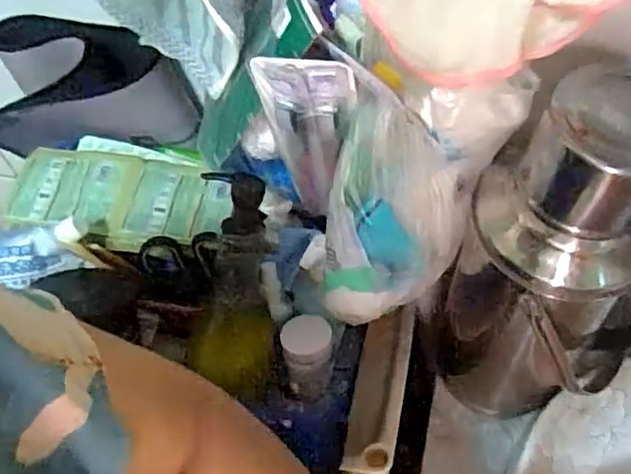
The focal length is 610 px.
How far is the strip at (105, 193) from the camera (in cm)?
58.9
